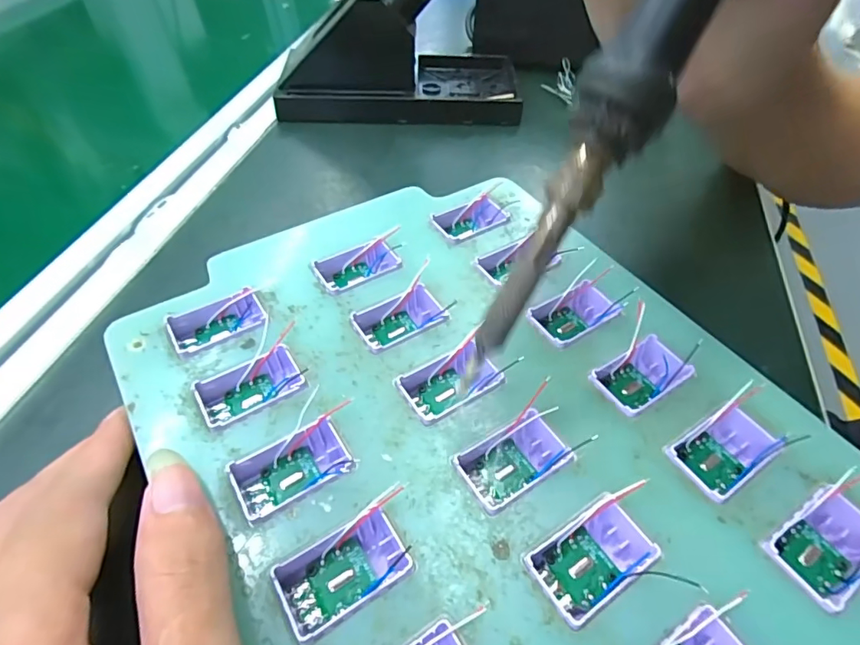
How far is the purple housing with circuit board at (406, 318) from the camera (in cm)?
18.5
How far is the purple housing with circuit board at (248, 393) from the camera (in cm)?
16.3
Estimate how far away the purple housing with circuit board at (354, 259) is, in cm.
20.0
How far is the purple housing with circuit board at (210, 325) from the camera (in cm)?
18.0
